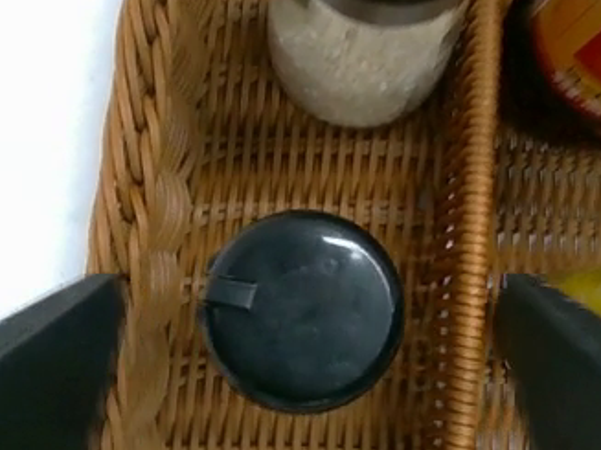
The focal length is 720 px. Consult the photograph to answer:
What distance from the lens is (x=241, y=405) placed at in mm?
242

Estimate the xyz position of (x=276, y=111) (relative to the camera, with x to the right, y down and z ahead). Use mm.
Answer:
(-8, -41, 257)

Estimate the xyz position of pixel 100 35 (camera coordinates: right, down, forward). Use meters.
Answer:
(-0.074, -0.070, 0.267)

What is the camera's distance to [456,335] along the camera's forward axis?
0.198 meters

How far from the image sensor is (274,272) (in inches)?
5.56

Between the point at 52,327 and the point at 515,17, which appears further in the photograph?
the point at 515,17

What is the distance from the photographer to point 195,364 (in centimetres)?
24.3

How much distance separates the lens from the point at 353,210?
25.2 centimetres

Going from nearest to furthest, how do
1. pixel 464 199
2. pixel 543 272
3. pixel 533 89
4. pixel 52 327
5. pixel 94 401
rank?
pixel 52 327, pixel 94 401, pixel 464 199, pixel 533 89, pixel 543 272

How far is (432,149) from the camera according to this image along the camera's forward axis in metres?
0.256

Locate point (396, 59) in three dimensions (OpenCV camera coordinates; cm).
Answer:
(2.7, -4.7, 20.1)

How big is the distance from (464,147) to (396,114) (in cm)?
3.3

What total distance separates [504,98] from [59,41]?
16.3 centimetres

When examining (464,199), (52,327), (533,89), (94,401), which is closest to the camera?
(52,327)

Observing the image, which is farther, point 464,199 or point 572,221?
point 572,221

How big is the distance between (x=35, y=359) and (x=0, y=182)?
0.167 meters

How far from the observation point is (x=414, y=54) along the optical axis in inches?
7.81

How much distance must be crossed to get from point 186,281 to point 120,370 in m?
0.059

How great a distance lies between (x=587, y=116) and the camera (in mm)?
220

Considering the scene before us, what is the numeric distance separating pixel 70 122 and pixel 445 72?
13.6 cm

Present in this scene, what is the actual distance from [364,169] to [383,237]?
0.084 ft

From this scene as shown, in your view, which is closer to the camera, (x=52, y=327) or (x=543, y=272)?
(x=52, y=327)

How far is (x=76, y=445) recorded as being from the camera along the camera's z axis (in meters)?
0.128
